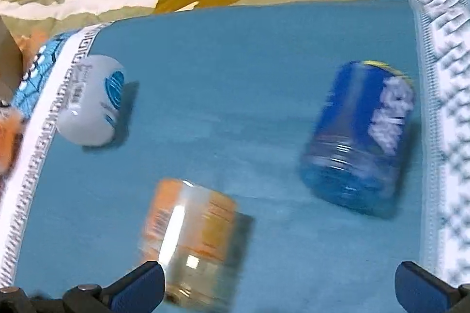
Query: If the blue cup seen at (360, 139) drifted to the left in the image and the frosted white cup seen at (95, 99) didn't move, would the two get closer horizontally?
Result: yes
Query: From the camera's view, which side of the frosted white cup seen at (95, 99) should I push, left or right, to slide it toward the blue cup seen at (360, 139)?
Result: left
